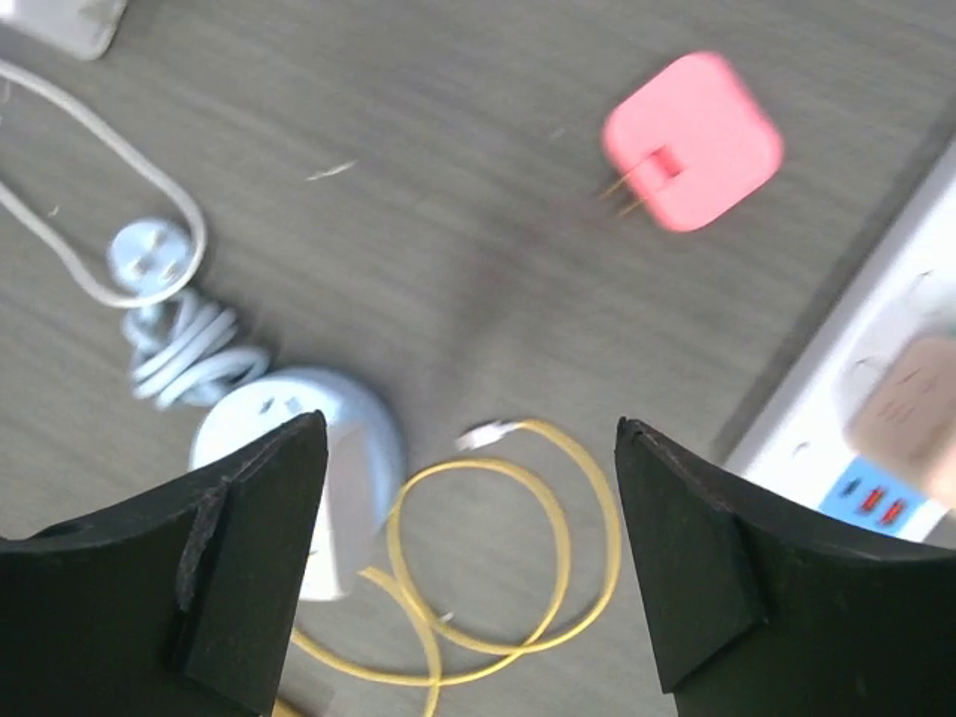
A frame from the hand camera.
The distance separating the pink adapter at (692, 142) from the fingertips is 0.175 meters.
